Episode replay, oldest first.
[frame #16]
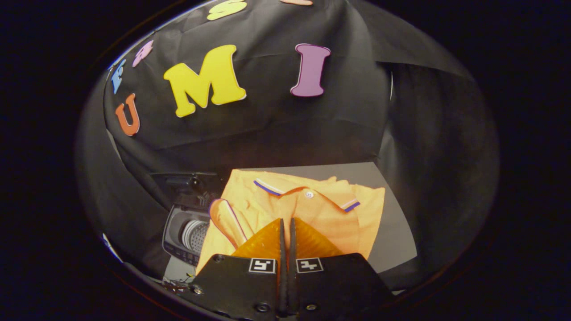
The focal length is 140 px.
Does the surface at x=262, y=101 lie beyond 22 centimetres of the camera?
Yes.
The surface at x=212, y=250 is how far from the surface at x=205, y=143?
Approximately 64.9 centimetres.
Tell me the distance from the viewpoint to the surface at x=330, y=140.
Approximately 68.4 centimetres.
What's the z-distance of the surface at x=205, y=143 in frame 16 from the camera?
Approximately 65.9 centimetres.
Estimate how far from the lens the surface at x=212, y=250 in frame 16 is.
Approximately 16.9 centimetres.
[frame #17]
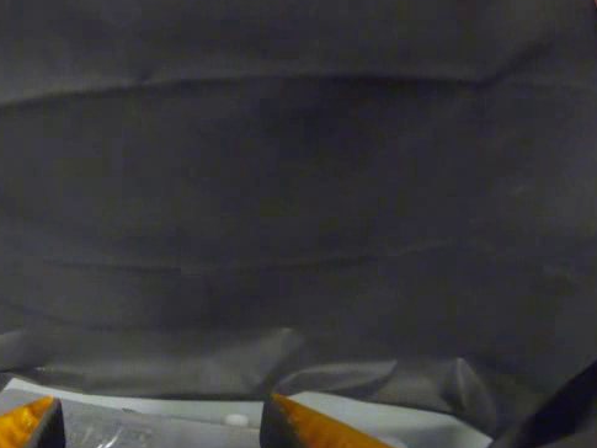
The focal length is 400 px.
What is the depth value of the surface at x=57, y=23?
Approximately 21.6 centimetres.
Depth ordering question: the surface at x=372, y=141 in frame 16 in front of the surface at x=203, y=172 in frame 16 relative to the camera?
No.
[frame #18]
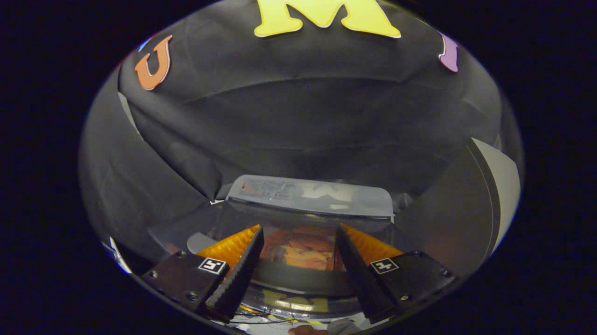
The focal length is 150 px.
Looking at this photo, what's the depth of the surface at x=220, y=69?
Approximately 19.7 centimetres.
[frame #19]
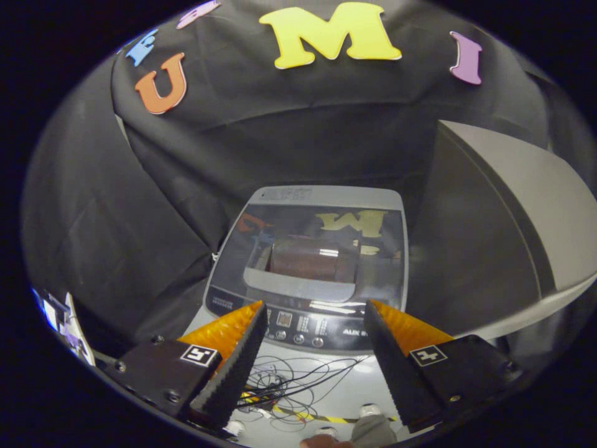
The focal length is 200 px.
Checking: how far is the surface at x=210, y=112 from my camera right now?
Approximately 26.5 centimetres.
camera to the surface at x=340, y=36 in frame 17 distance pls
Approximately 26.3 centimetres.
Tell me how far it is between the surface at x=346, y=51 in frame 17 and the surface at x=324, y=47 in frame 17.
Approximately 1.7 centimetres.
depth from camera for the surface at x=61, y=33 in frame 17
Approximately 22.5 centimetres.
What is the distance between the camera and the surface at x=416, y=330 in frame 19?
Approximately 8.7 centimetres.
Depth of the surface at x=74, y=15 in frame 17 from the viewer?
Approximately 21.5 centimetres.
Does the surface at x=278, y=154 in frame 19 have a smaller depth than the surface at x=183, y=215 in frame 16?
Yes.
